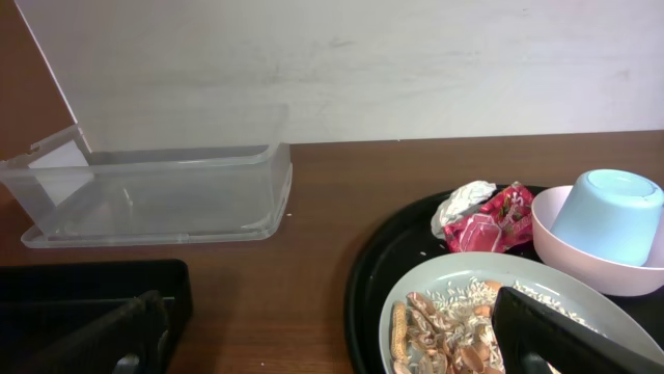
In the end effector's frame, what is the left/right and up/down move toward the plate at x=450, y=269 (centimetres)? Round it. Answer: 11 centimetres right, 13 centimetres down.
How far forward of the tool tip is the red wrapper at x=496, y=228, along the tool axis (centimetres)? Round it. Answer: 23 centimetres.
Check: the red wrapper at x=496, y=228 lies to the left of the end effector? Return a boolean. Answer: False
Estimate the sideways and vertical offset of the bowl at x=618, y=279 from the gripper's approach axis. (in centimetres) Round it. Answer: 23 centimetres right, 11 centimetres down.
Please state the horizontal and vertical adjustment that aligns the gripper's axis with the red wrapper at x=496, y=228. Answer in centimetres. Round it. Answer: 17 centimetres right, 12 centimetres down.
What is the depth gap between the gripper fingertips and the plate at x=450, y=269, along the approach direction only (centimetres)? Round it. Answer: 18 centimetres.
